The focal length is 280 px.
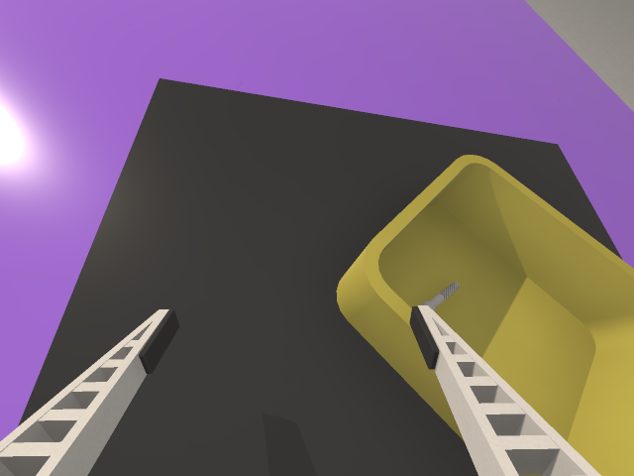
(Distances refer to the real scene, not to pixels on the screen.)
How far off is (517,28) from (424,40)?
19.3 centimetres

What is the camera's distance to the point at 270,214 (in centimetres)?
18.5

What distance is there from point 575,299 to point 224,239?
0.230m

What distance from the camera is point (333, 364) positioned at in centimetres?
15.0

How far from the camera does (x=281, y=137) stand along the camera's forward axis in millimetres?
219

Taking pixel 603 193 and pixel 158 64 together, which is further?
pixel 603 193

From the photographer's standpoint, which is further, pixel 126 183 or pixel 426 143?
pixel 426 143

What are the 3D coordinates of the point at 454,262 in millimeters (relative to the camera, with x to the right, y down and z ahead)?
(94, 17, 192)

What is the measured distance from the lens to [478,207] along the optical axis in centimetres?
19.4

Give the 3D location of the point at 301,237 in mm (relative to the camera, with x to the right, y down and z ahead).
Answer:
(-10, 0, 181)

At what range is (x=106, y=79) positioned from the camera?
0.695 feet

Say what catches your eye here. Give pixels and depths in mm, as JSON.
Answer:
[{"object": "bolt", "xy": [442, 296], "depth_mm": 171}, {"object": "tray", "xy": [507, 304], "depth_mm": 184}]

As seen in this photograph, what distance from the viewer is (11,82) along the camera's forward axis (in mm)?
194

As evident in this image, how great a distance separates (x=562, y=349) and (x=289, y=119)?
0.250m

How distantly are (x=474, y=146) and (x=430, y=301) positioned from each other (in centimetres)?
17.3

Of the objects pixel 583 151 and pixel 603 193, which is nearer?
pixel 603 193

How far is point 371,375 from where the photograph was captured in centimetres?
15.1

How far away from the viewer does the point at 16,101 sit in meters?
0.188
